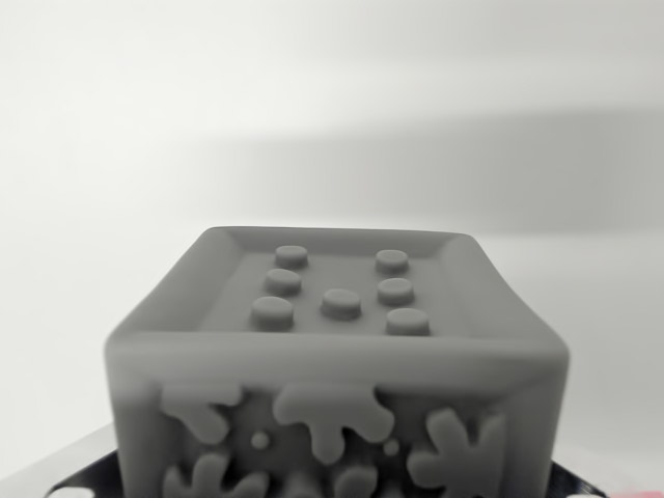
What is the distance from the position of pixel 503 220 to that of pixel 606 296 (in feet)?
0.239

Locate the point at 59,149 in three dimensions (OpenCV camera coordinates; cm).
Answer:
(-14.1, -5.1, 26.7)

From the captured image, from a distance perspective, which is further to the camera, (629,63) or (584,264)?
(584,264)

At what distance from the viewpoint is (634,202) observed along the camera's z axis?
0.272 meters

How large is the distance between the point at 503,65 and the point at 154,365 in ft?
0.773

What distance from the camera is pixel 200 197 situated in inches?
10.77

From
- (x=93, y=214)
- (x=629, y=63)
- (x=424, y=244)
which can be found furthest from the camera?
(x=93, y=214)

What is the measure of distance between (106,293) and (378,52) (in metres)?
0.192

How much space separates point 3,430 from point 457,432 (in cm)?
33.7

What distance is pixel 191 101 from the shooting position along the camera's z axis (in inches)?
10.23

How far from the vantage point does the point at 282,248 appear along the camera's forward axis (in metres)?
0.098

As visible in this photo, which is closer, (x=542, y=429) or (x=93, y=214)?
(x=542, y=429)

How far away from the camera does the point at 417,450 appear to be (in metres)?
0.073

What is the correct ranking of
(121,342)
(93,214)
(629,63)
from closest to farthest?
(121,342)
(629,63)
(93,214)

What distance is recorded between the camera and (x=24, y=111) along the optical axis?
262 mm

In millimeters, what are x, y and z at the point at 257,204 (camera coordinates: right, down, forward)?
(-43, -24, 274)

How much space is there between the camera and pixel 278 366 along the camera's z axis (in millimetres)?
68

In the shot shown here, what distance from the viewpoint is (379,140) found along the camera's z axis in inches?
10.40

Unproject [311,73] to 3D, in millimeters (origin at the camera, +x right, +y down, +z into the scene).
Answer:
(-13, -86, 255)

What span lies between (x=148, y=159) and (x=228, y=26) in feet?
0.251

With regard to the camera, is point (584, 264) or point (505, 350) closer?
point (505, 350)

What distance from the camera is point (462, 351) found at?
69mm

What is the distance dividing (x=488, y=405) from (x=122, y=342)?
0.049 meters
